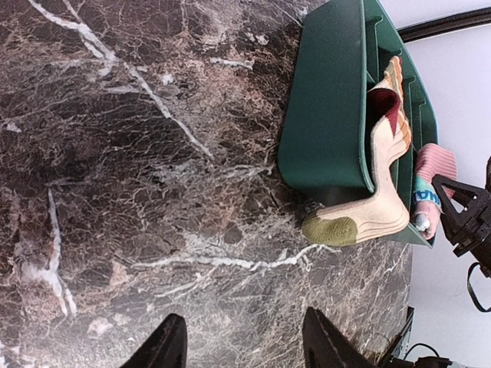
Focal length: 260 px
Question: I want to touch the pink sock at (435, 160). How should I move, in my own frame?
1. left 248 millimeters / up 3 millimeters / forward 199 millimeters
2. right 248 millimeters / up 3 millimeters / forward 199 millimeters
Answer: 2

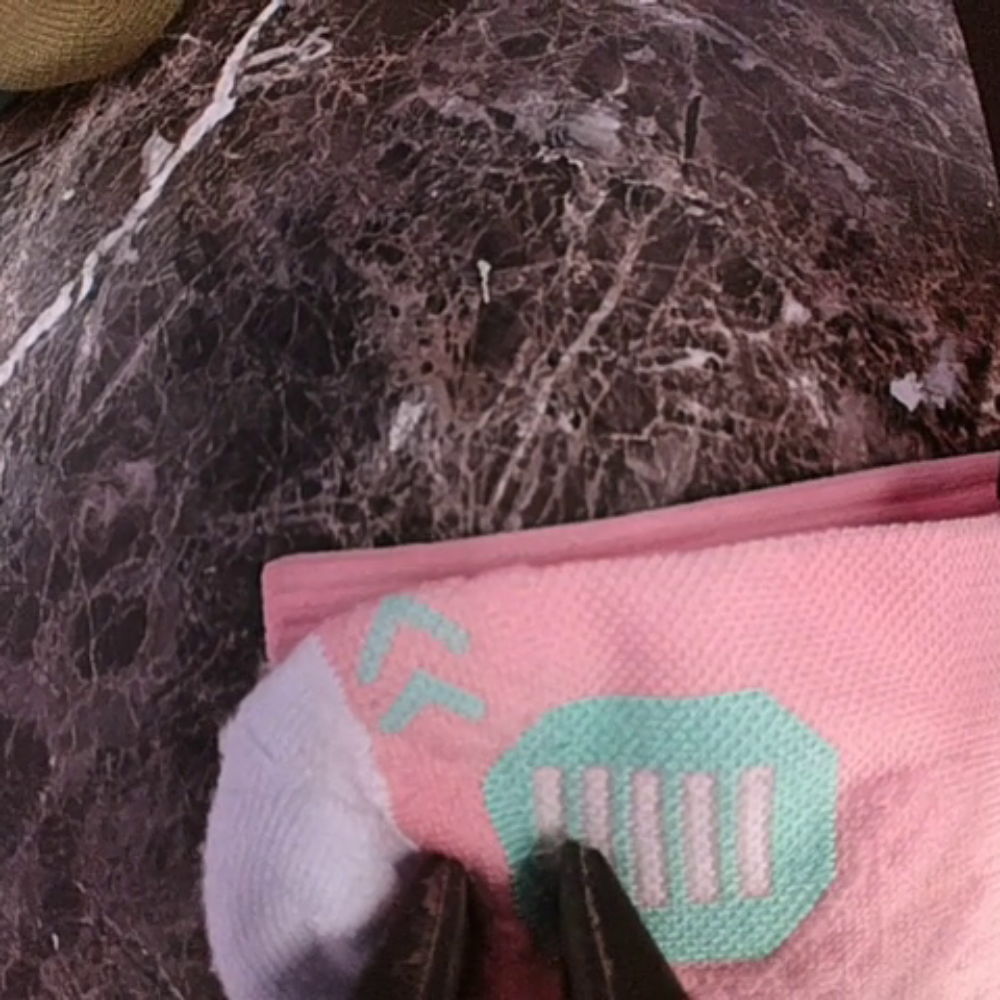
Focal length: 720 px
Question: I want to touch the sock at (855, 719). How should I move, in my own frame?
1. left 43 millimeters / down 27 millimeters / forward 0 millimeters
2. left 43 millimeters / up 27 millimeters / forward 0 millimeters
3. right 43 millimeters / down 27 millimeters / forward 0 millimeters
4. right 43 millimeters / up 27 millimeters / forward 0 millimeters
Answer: 4

